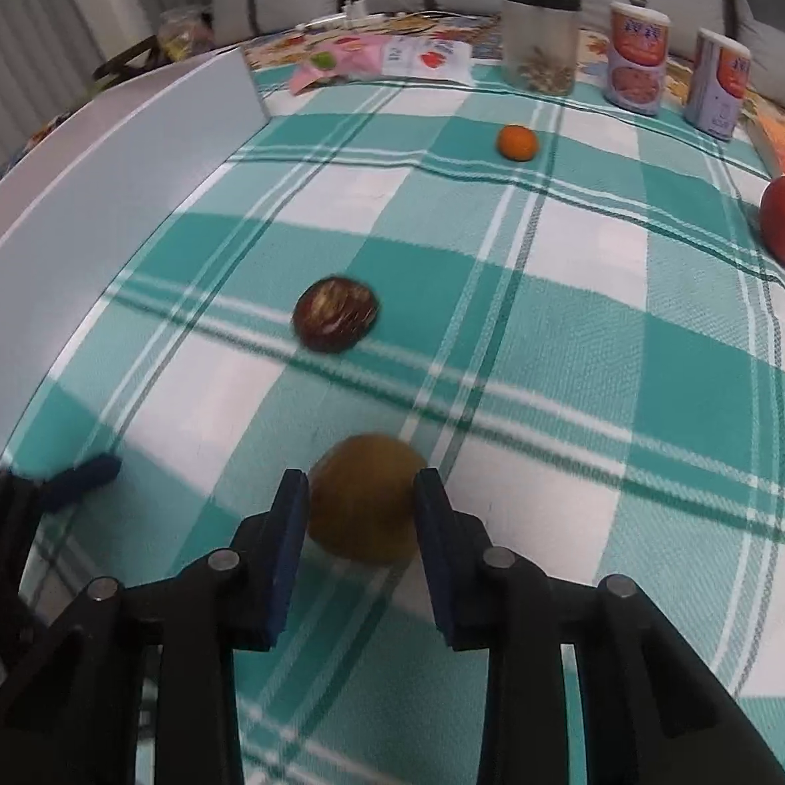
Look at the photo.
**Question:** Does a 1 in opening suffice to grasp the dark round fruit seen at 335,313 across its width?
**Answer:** No.

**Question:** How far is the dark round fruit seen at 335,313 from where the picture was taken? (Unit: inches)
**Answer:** The dark round fruit seen at 335,313 sits about 7.6 in away.

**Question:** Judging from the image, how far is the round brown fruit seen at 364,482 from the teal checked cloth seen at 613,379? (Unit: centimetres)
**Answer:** I get 13.1 cm.

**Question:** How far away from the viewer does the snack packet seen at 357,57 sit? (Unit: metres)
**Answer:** It's roughly 0.365 m from the lens.

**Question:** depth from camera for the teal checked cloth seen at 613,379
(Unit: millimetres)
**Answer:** Roughly 168 mm.

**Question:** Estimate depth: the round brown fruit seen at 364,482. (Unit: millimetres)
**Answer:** It's about 122 mm away.

